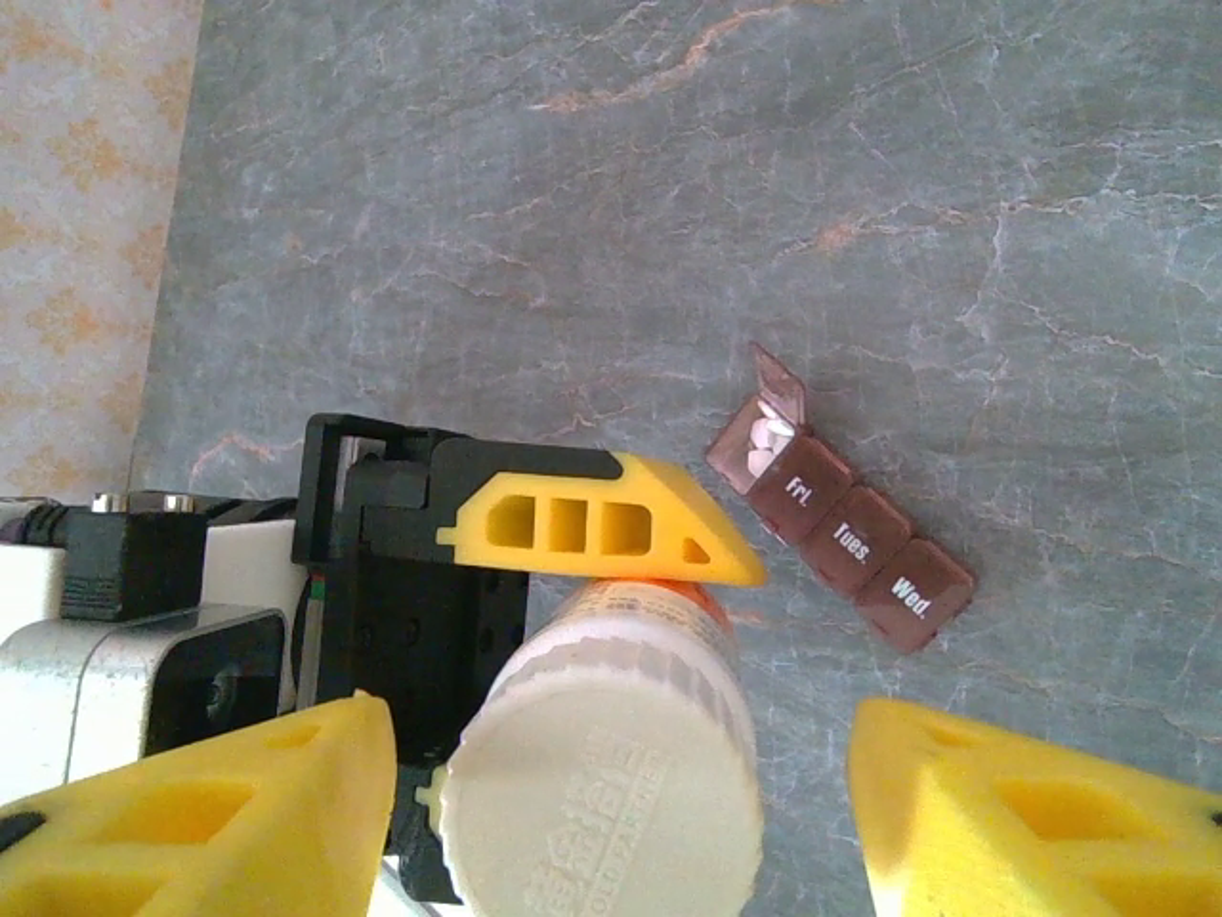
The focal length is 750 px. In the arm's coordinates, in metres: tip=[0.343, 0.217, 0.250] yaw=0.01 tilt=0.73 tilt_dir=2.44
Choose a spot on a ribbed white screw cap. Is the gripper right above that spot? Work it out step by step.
Ribbed white screw cap: at (602, 774)
Spot straight below the gripper: (621, 733)
Error right in the picture ≈ 0.000 m
Error up in the picture ≈ -0.003 m
Picture right, in the arm's axes = (cos(yaw), sin(yaw)) = (cos(0.01), sin(0.01)) = (1.000, 0.010)
Picture up, in the arm's axes = (-sin(yaw), cos(yaw)) = (-0.010, 1.000)
Move = error right × picture right + error up × picture up = 0.000 × (1.000, 0.010) + (-0.003) × (-0.010, 1.000) = (0.000, -0.003) m
Target = tip + move = (0.343, 0.217) + (0.000, -0.003) = (0.343, 0.214) m
Distance to move = √(0.000² + (-0.003)²) = 0.003 m
Lined up (within 0.02 m)? 0.003 < 0.02, so yes
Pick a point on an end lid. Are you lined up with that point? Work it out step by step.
End lid: at (778, 400)
Spot straight below the gripper: (621, 733)
Error right in the picture ≈ -0.062 m, ignoring height (the point only appears right of the landing spot because of the viewpoint)
Error up in the picture ≈ 0.056 m
Picture right, in the arm's axes = (cos(yaw), sin(yaw)) = (cos(0.01), sin(0.01)) = (1.000, 0.010)
Picture up, in the arm's axes = (-sin(yaw), cos(yaw)) = (-0.010, 1.000)
Move = error right × picture right + error up × picture up = -0.062 × (1.000, 0.010) + 0.056 × (-0.010, 1.000) = (-0.063, 0.055) m
Target = tip + move = (0.343, 0.217) + (-0.063, 0.055) = (0.280, 0.272) m
Distance to move = √((-0.063)² + 0.055²) = 0.084 m
Lined up (within 0.02 m)? 0.084 ≥ 0.02, so no
